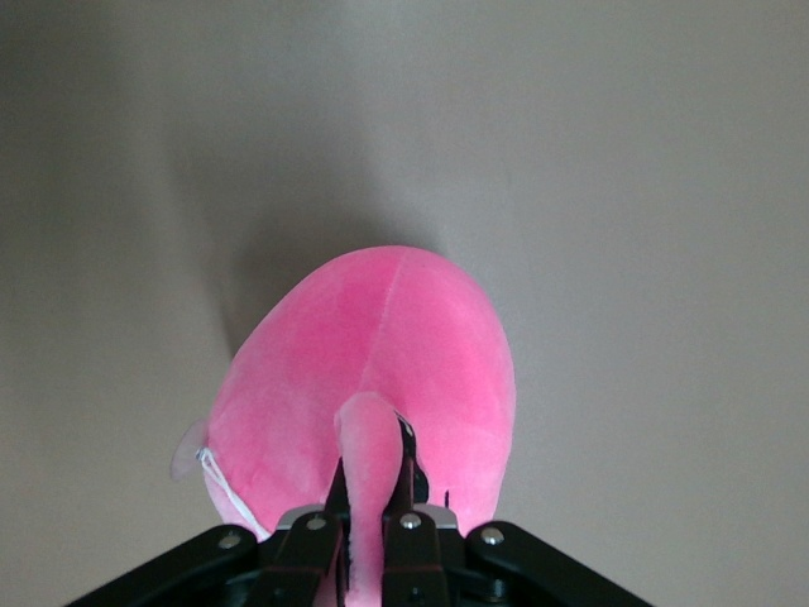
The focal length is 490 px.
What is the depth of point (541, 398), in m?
0.37
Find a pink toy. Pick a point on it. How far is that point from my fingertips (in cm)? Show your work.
Where the fingertips would meet: pixel (375, 483), depth ≈ 16.4 cm
Pink toy: pixel (386, 331), depth ≈ 19.4 cm
Ahead = object depth - fingertip depth = 19.4 - 16.4 = 3.0 cm
Right of the fingertips ≈ 0.2 cm
Down from the fingertips ≈ -4.9 cm
Total distance = √(ahead² + right² + down²) = √(3.0² + 0.2² + (-4.9)²) = 5.7 cm
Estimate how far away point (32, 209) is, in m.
0.34
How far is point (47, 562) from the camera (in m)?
0.36
